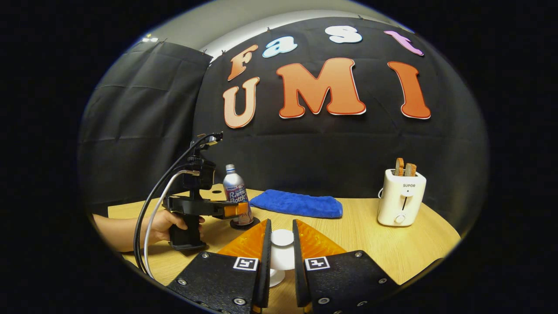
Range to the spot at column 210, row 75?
800 mm

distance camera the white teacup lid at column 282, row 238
114 mm

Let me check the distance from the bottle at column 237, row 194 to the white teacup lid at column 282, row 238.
249 mm

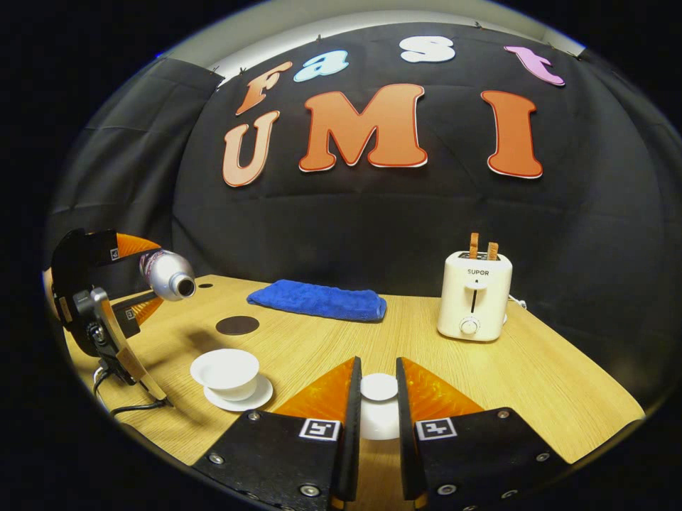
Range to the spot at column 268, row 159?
654 mm

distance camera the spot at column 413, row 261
571 mm

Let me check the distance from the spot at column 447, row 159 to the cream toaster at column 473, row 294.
368 mm

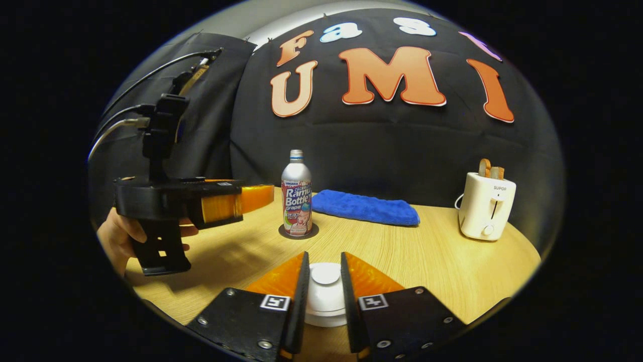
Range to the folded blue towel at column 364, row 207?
471 mm

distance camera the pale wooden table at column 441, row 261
208 mm

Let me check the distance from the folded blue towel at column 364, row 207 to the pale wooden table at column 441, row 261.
295 mm

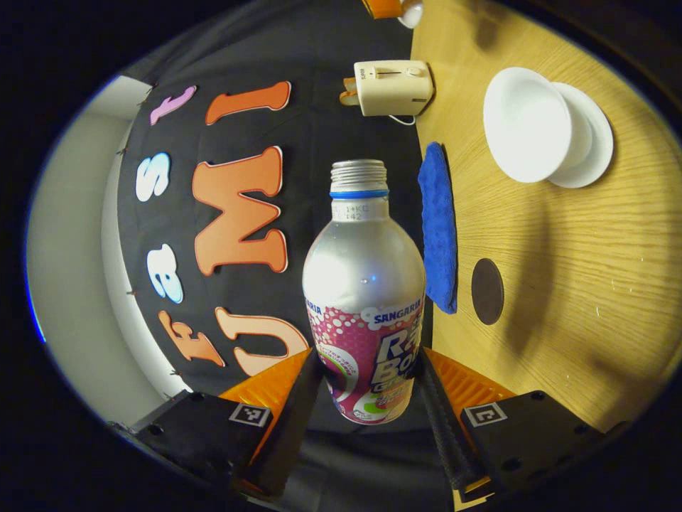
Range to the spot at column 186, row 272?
627 mm

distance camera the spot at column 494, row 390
65 mm

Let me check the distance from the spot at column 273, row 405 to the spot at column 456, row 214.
327 mm

